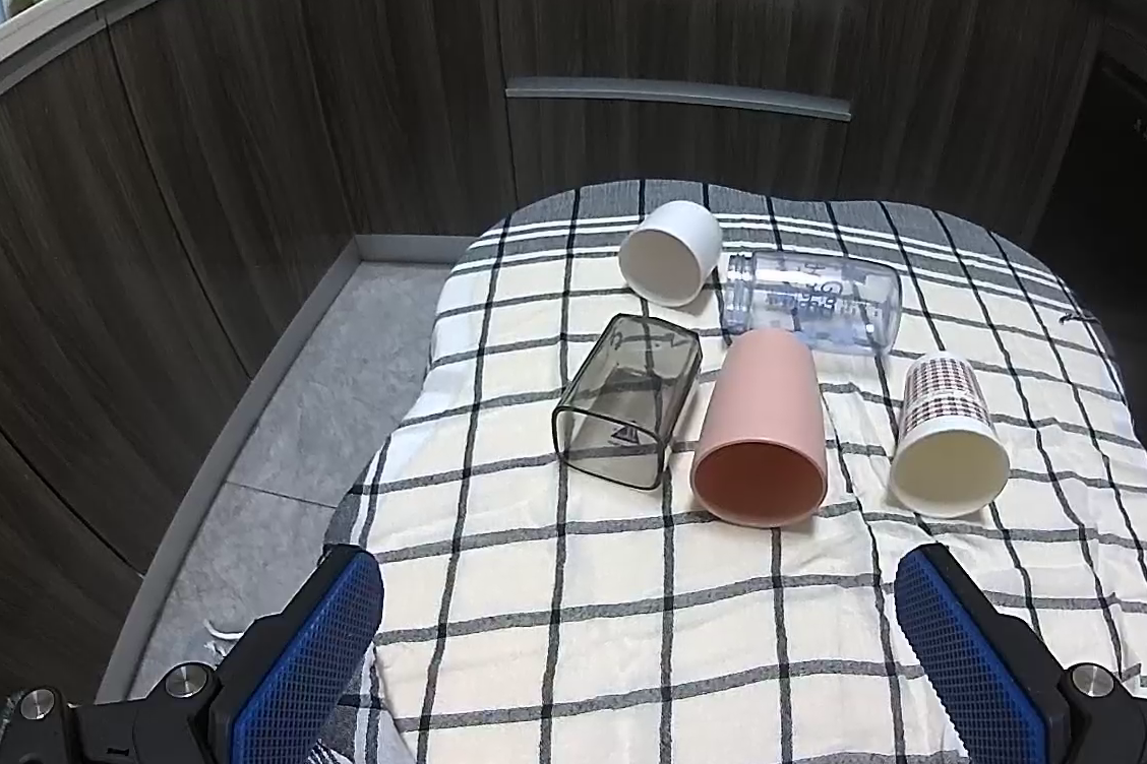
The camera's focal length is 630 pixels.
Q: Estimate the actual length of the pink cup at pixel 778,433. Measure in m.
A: 0.117
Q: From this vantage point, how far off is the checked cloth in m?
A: 0.265
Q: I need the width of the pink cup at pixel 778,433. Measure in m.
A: 0.065
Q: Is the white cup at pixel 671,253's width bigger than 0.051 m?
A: Yes
